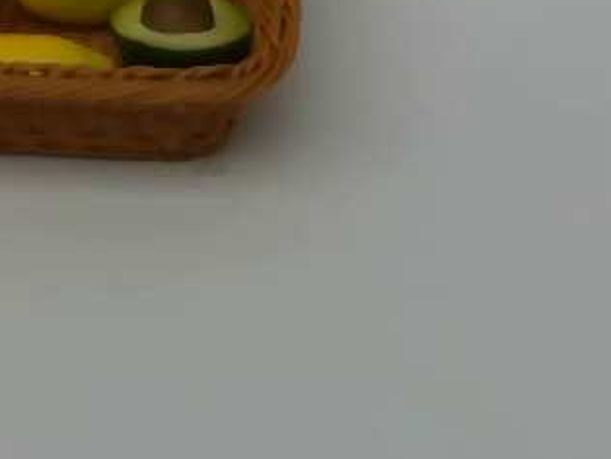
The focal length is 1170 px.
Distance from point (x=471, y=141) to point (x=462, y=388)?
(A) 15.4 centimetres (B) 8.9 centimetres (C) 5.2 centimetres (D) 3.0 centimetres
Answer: A
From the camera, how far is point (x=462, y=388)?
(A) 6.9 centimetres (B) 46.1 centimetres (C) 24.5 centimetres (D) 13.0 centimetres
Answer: B
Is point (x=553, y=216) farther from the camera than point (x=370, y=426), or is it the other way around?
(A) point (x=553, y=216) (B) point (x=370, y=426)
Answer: A
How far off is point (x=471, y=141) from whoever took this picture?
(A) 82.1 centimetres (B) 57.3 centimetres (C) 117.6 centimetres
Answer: B
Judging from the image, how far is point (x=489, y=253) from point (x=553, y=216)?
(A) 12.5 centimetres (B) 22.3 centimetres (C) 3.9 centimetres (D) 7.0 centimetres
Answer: C
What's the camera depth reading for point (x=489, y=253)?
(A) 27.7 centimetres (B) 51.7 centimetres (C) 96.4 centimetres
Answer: B
